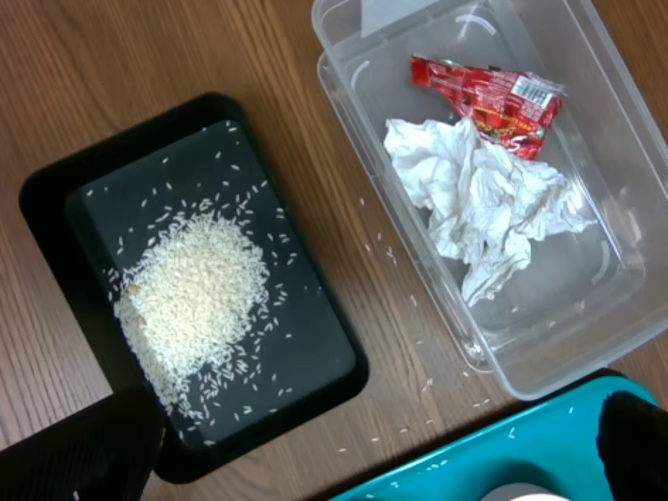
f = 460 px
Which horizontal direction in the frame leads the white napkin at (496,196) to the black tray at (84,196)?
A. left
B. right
A.
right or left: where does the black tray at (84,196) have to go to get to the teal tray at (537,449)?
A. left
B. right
B.
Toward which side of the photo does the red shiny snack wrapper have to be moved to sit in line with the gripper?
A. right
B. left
B.
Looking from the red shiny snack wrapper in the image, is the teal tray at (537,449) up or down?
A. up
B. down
B.
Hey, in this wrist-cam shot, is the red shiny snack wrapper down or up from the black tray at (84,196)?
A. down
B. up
B.
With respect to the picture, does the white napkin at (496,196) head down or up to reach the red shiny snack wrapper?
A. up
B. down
A.
